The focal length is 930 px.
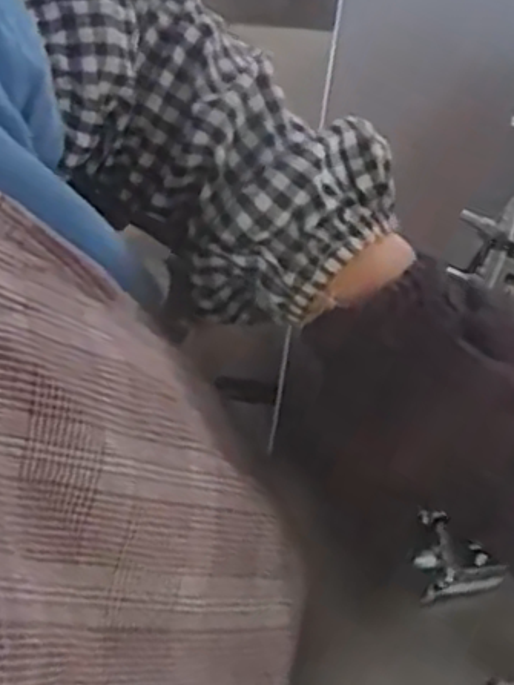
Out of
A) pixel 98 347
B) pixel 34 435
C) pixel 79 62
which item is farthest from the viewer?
pixel 79 62

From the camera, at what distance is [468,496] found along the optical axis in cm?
35.2

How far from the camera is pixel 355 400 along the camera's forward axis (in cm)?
35.2

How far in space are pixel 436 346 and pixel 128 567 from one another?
14.2cm

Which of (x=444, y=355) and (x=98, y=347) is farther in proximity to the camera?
(x=444, y=355)

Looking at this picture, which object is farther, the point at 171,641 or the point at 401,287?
the point at 401,287

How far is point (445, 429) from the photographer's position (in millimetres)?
346

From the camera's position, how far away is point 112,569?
0.917ft

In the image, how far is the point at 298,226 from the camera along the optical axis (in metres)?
0.35

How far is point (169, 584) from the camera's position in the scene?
29.4 centimetres

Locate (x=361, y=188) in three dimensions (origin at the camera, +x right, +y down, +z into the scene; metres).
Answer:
(0.041, -0.061, 0.367)

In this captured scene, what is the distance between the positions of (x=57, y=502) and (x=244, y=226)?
134mm

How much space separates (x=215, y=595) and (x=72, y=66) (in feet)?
0.64

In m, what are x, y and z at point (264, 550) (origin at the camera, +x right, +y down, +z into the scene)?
(0.003, 0.073, 0.331)

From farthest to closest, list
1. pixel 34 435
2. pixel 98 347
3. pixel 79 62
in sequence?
pixel 79 62 > pixel 98 347 > pixel 34 435

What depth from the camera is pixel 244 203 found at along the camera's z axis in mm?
348

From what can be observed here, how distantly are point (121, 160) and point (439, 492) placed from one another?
0.609 feet

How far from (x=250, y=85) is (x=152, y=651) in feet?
0.70

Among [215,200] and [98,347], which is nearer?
[98,347]

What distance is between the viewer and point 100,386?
279 mm

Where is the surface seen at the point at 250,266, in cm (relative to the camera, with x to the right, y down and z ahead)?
(-0.2, -2.9, 35.7)

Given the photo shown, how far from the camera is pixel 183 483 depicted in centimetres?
30.1

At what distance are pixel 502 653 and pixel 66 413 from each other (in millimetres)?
268
